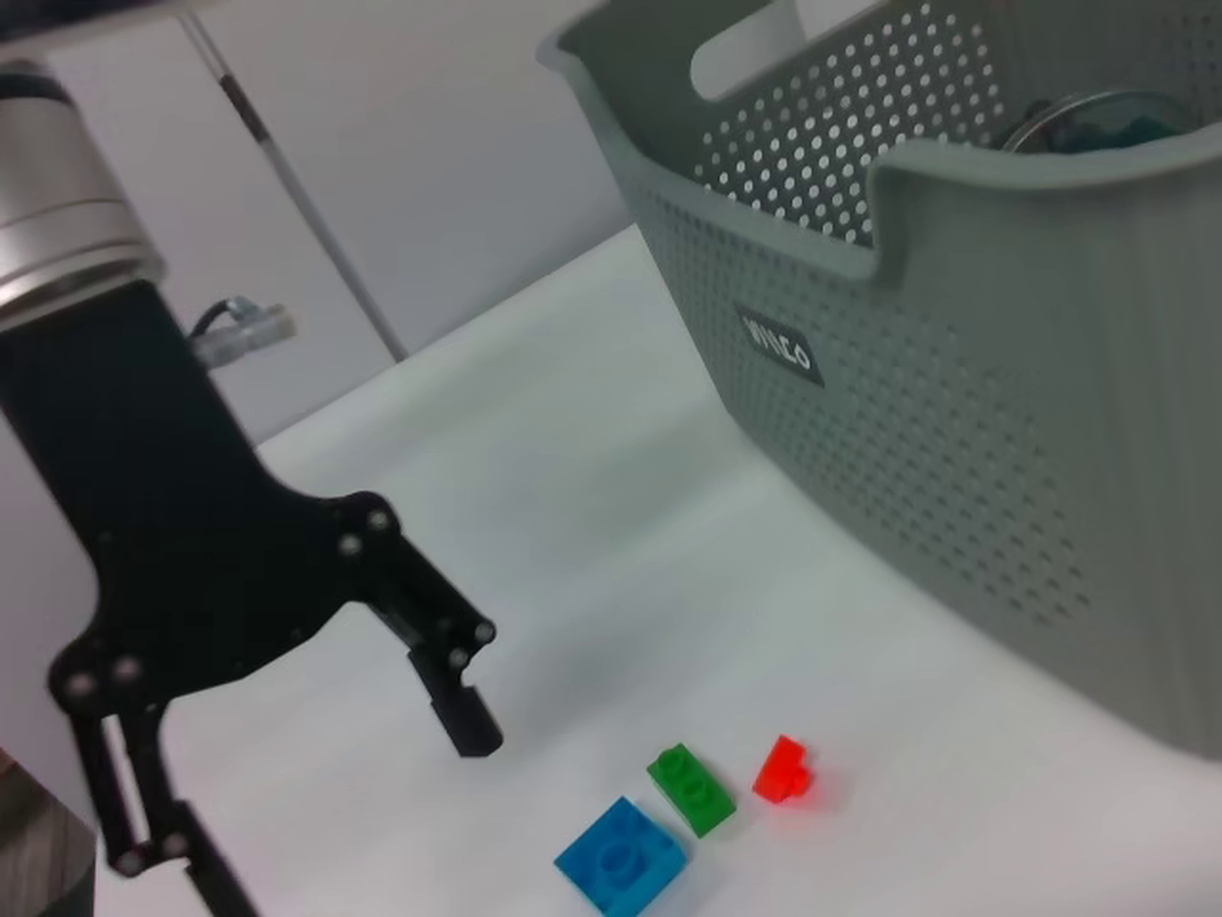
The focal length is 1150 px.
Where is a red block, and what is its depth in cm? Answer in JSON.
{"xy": [783, 778], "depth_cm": 36.8}
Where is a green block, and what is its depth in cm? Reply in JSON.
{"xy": [676, 772], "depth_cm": 38.8}
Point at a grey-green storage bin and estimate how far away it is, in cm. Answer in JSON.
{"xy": [1003, 319], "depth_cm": 25.9}
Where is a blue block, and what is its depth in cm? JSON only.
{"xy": [625, 858], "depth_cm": 37.1}
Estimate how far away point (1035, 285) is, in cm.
24.0
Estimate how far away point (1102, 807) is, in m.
0.328
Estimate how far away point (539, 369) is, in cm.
69.5
